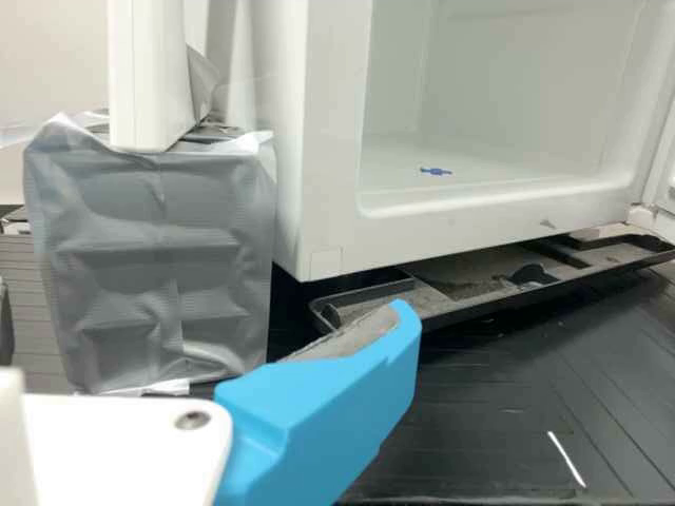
How far do you reckon the point at (238, 364) is from the taped block near (152, 265)? Write numbers in words. Seven centimetres.
Find the depth of the taped block near (152, 265). Write numbers in words. Twenty centimetres.
Does the point at (238, 364) lie beyond 50 centimetres of the camera? No.
Tell me the distance between the camera and the point at (468, 143). Write numbers in words. Fifty centimetres.
What is the distance between the camera and the point at (516, 194)? Write numbers in words. Thirty-one centimetres.
